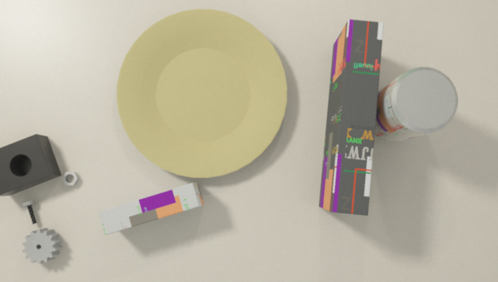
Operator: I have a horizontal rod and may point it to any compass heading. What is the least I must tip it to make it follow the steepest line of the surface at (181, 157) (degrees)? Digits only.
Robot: 24
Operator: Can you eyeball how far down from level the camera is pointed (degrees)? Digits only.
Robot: 86
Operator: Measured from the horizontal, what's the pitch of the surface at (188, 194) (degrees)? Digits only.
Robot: 0
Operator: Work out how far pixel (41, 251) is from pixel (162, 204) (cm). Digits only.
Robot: 15.8
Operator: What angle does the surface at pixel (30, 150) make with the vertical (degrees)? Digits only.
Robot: 90
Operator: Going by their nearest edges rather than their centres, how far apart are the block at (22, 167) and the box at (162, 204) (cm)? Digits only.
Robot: 7.4
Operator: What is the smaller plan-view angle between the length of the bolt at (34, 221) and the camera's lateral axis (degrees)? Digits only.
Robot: 72
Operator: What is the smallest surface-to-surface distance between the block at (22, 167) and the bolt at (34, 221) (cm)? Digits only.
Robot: 1.6
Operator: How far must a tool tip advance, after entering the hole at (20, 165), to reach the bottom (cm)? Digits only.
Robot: 2.2
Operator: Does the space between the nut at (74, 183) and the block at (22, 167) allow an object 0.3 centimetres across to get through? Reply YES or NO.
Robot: YES
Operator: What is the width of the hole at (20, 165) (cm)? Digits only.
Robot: 2.6
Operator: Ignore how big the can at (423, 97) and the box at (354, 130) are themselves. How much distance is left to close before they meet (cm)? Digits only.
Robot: 0.9
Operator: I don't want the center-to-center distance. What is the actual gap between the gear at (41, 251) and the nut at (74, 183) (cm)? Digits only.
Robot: 5.5
